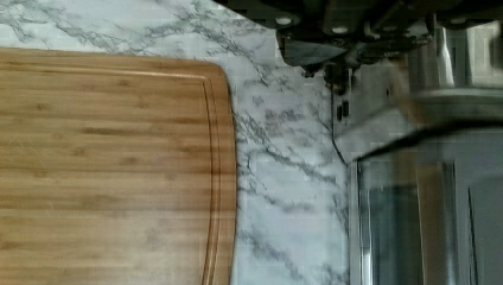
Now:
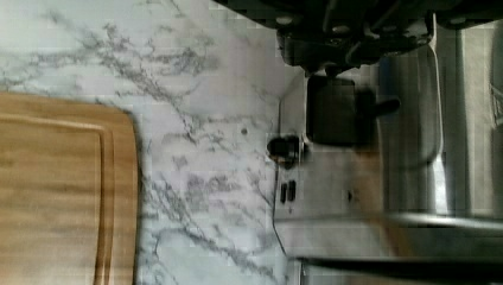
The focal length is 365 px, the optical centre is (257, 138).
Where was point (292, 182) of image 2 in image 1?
[345, 102]
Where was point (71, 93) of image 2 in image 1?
[176, 55]
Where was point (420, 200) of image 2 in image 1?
[433, 81]
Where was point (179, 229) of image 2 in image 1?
[263, 150]
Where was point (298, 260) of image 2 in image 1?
[354, 161]
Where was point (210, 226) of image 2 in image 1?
[285, 147]
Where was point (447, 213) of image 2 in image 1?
[454, 84]
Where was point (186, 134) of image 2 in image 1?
[260, 79]
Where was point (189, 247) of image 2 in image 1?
[271, 162]
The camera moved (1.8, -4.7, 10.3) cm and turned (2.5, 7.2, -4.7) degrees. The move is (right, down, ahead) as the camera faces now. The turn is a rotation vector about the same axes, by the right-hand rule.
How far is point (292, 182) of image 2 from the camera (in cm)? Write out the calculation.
Match in image 1: (345, 102)
Lens distortion: small
Without the rotation = (345, 102) rotated by (-2.5, -7.2, 4.7) degrees = (299, 124)
Parallax in y = 124 - 182 = -58 px
Pixels from centre = 124 - 138 = -14 px
Depth = (focal length * move down - pixels from centre * move ahead) / parallax = (365 * (-4.7) - (-14) * 10.3) / (-58) = (-1715.5 - (-144.2)) / (-58) = -1571.3 / (-58) = 27.1 cm
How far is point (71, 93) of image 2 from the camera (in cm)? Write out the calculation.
Match in image 1: (176, 55)
Lens distortion: small
Without the rotation = (176, 55) rotated by (-2.5, -7.2, 4.7) degrees = (134, 61)
Parallax in x = 134 - 71 = 63 px
Pixels from centre = 134 - 257 = -123 px
Depth = (focal length * move right - pixels from centre * move ahead) / parallax = (365 * 1.8 - (-123) * 10.3) / 63 = (657 - (-1266.9)) / 63 = 1923.9 / 63 = 30.5 cm
